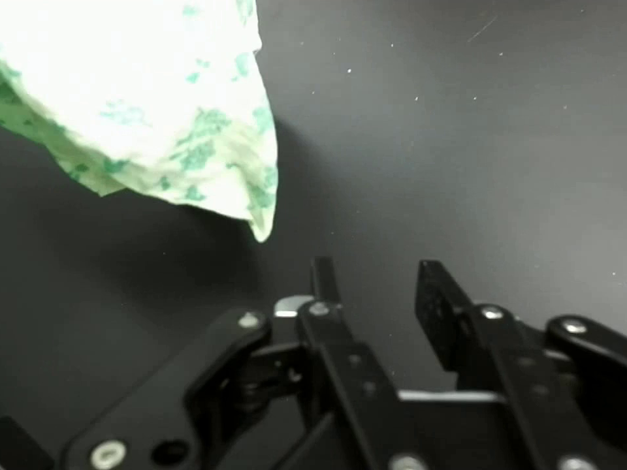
Give me the depth of the surface at x=391, y=34.
[a] 93.6 centimetres [b] 53.4 centimetres [c] 30.5 centimetres [d] 164.0 centimetres
=> [c]
What distance separates the surface at x=607, y=91 from the camera?
[a] 16.3 centimetres [b] 51.2 centimetres [c] 28.9 centimetres [d] 9.2 centimetres
=> [c]
In the actual world, the surface at x=607, y=91 is how far from the surface at x=391, y=34?
[a] 8.1 centimetres [b] 13.1 centimetres
=> [b]
How far into the scene is the surface at x=543, y=411, counting from the camera?
[a] 14.1 centimetres [b] 8.5 centimetres
=> [b]
Tell me how far into the scene the surface at x=552, y=40 sits, measured from the camera.
[a] 29.6 centimetres [b] 45.6 centimetres [c] 70.1 centimetres [d] 19.2 centimetres
=> [a]
At what distance from the camera does the surface at x=187, y=276 appear?
[a] 3.3 centimetres [b] 6.8 centimetres [c] 29.4 centimetres [d] 14.1 centimetres
=> [c]
Tell me how far it is between the surface at x=552, y=40 and the surface at x=187, y=276.
[a] 26.3 centimetres [b] 14.3 centimetres
=> [a]
Please estimate how far the surface at x=543, y=411 lies from the surface at x=87, y=377.
[a] 28.0 centimetres [b] 18.5 centimetres
=> [a]
